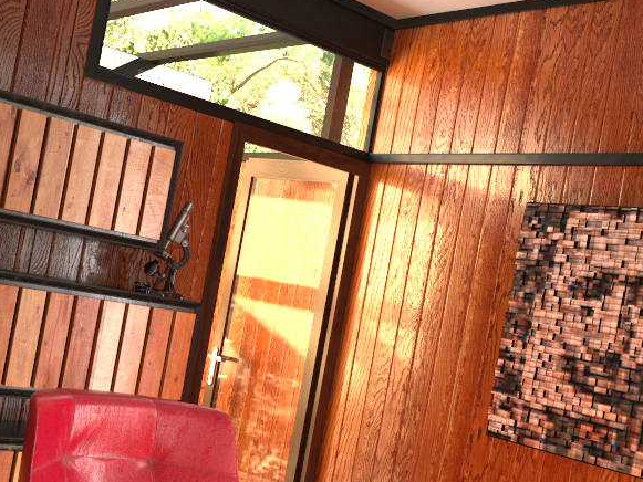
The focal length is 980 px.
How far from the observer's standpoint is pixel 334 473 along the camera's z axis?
4201 mm

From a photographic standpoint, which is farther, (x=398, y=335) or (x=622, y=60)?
(x=398, y=335)

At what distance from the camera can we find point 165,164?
3.36 m

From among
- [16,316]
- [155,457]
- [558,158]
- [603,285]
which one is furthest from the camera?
[558,158]

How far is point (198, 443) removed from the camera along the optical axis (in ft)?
8.29

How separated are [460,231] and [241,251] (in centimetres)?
127

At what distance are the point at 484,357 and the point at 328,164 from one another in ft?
3.61

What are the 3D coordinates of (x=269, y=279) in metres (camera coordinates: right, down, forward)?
(-0.24, 0.18, 4.60)

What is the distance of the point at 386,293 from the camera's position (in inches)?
164

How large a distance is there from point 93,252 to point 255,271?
4.02 ft

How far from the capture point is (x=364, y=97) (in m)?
4.37

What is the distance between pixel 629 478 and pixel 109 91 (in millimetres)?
2235

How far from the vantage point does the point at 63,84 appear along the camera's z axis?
3450mm

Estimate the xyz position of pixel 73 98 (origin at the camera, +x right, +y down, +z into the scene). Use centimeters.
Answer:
(-87, -50, 348)

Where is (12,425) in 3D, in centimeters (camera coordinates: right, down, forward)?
(-104, 62, 331)

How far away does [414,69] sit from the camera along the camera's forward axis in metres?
4.28

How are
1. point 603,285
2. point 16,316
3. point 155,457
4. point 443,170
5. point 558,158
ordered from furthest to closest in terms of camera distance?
1. point 443,170
2. point 558,158
3. point 603,285
4. point 16,316
5. point 155,457

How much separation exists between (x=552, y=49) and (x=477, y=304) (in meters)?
1.01

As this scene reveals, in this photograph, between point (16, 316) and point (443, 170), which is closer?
point (16, 316)

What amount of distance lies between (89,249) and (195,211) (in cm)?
46

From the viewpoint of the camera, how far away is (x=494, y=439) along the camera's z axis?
3.59 metres

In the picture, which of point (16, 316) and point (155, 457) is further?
point (16, 316)

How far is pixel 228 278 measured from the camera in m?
4.76
